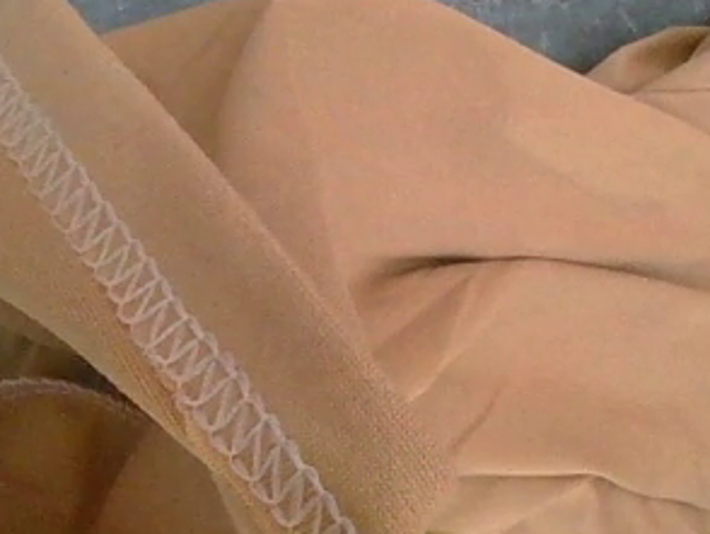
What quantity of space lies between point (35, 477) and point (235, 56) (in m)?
0.081

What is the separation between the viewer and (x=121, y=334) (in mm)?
96

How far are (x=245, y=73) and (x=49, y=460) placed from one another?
2.97 inches

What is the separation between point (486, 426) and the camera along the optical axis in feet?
0.709

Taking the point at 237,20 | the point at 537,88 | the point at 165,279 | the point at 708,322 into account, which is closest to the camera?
the point at 165,279

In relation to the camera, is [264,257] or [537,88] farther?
[537,88]

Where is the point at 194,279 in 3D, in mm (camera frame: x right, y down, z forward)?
(-16, 1, 97)

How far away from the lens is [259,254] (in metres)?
0.098

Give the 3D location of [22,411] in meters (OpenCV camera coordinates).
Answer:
(-0.057, 0.025, 0.166)

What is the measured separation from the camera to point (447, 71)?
0.206 m

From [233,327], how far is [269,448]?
0.013 m

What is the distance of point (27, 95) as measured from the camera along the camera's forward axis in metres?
0.112

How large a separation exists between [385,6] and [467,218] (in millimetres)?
51

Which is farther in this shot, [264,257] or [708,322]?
[708,322]

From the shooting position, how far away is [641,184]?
23.9 cm

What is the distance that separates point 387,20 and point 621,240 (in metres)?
0.088

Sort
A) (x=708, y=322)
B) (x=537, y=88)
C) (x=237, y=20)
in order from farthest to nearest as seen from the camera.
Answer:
1. (x=708, y=322)
2. (x=537, y=88)
3. (x=237, y=20)

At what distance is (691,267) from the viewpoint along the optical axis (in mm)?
259

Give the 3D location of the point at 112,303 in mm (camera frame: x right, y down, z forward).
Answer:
(-25, 4, 98)

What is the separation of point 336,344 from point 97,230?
0.095ft

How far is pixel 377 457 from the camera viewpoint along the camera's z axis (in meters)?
0.086

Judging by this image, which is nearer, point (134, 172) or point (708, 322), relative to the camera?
point (134, 172)

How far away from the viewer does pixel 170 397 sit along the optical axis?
0.306 ft
